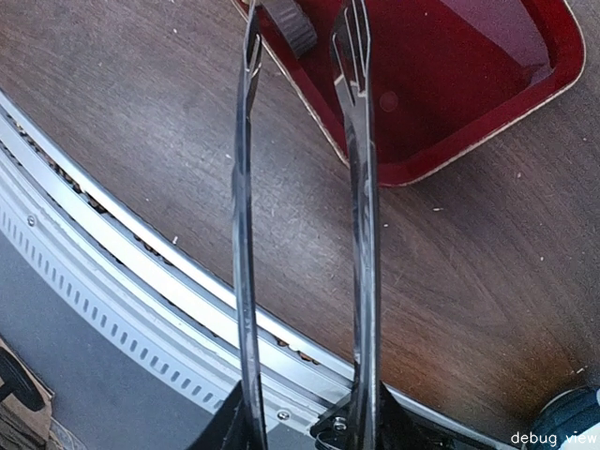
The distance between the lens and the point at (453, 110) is 0.156 m.
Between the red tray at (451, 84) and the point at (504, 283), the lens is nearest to the red tray at (451, 84).
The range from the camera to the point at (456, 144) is 0.150 m.
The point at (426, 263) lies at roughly 0.185 m from the camera.
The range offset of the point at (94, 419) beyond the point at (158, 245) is 0.087 m.
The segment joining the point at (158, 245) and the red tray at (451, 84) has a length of 0.210 m.
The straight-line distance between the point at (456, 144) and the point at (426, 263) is 0.075 m.
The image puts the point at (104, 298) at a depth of 0.223 m.
